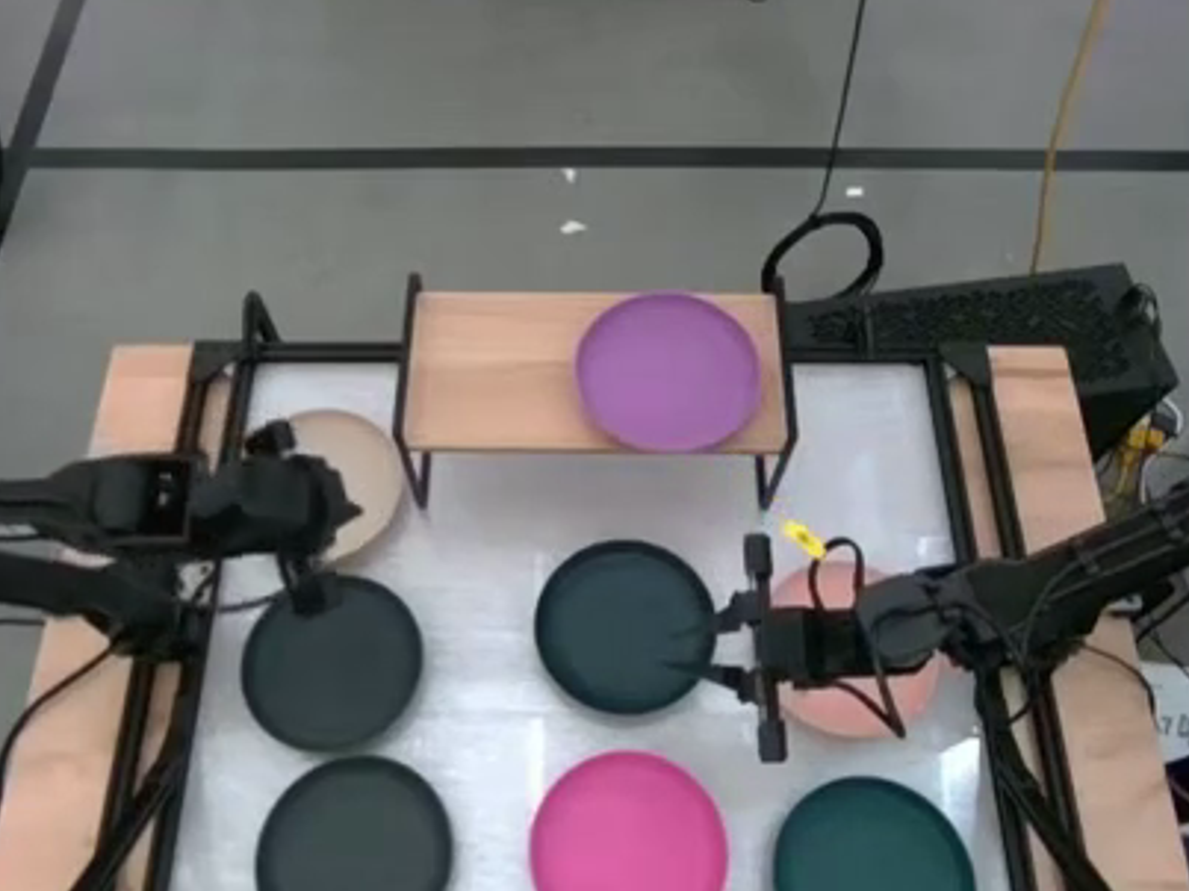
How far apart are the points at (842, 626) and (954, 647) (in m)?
0.082
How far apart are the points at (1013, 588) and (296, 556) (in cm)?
60.8
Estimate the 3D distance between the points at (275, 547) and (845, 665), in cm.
49.5
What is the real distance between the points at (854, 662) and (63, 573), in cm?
70.9
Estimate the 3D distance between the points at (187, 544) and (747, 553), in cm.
44.0
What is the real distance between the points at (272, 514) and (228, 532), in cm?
4.3
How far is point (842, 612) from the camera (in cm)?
74.3
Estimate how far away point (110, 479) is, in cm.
72.5
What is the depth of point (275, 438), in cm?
86.5
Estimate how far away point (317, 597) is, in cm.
84.1
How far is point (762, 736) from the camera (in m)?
0.712
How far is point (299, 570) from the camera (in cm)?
86.0
